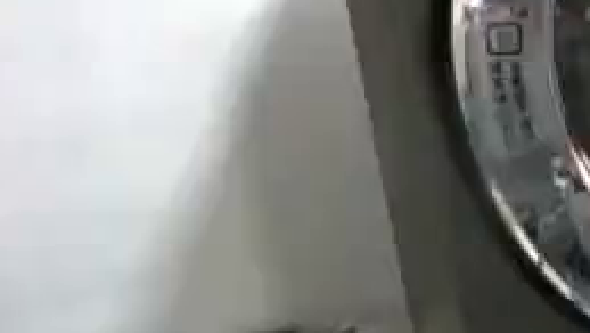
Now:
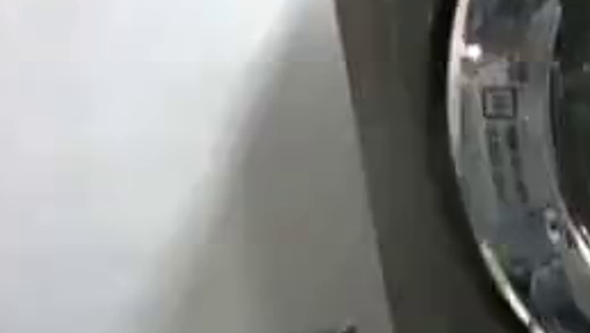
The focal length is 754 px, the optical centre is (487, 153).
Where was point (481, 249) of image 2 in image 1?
[490, 190]
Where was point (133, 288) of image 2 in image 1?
[139, 247]
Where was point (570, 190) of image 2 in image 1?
[578, 136]
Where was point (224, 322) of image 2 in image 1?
[231, 279]
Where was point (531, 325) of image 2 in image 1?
[541, 263]
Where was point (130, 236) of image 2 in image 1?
[135, 195]
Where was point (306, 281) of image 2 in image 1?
[311, 237]
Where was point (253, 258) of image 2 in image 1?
[258, 215]
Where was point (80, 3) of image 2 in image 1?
out of view
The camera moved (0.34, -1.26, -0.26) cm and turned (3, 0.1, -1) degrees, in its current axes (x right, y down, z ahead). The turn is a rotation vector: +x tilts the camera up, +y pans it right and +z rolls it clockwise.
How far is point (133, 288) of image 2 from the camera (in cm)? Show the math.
In image 1: (139, 247)
Lens distortion: small
With the camera's turn undone = (139, 247) rotated by (-3, -0.1, 1) degrees = (133, 281)
Parallax in y = 281 - 288 = -7 px, too small to triangulate
Depth by eye ≈ 140.7 cm
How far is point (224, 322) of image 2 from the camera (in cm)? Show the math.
In image 1: (231, 279)
Lens distortion: small
With the camera's turn undone = (231, 279) rotated by (-3, -0.1, 1) degrees = (224, 315)
Parallax in y = 315 - 322 = -7 px, too small to triangulate
Depth by eye ≈ 141.7 cm
